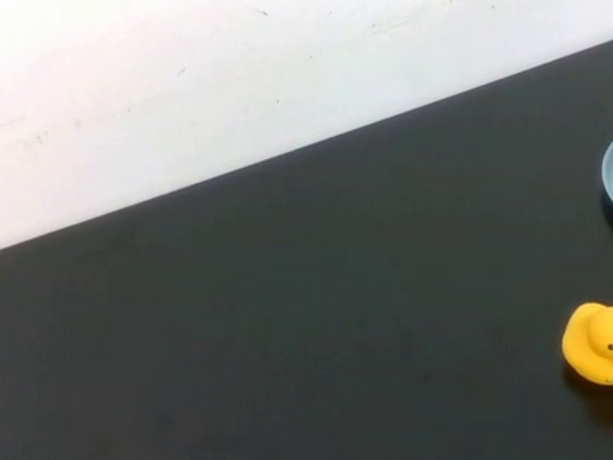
Operator: How far away from the viewer does pixel (543,178) sit (centimeters)? Digits only.
Robot: 65.4
Operator: How far away from the viewer does pixel (295,75) sit (centimeters)? Digits only.
Robot: 70.5
Operator: How far away from the viewer does pixel (448,41) sit (centimeters)? Digits only.
Robot: 74.5
Operator: How far away from the viewer does pixel (81,320) sit (centimeters)? Digits only.
Robot: 61.0
Operator: How far away from the viewer does pixel (317,428) sit (centimeters)? Digits only.
Robot: 50.6
